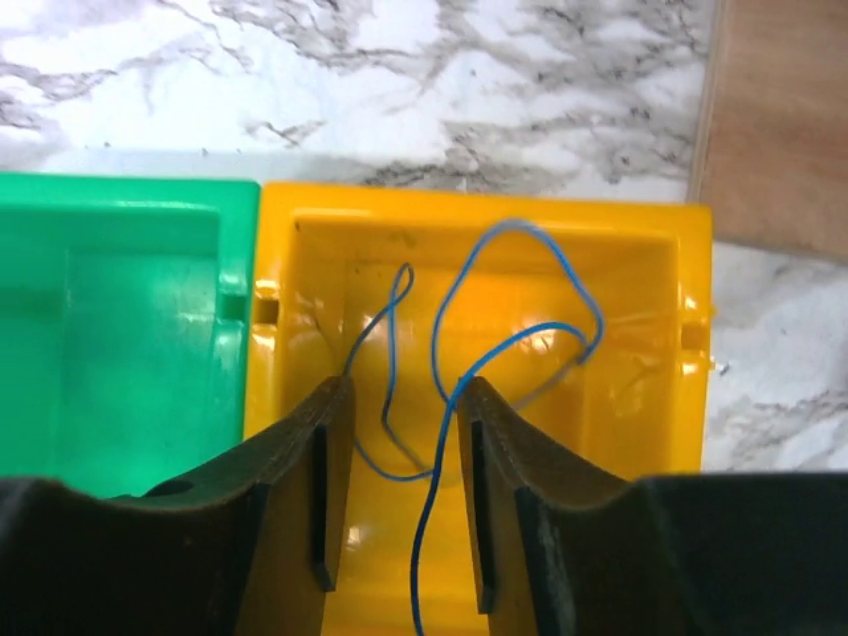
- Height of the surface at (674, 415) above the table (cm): 7.9
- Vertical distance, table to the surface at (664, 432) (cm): 7.5
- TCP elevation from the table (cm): 6.4
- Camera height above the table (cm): 21.4
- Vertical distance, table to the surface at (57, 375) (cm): 0.0
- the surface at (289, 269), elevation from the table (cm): 7.7
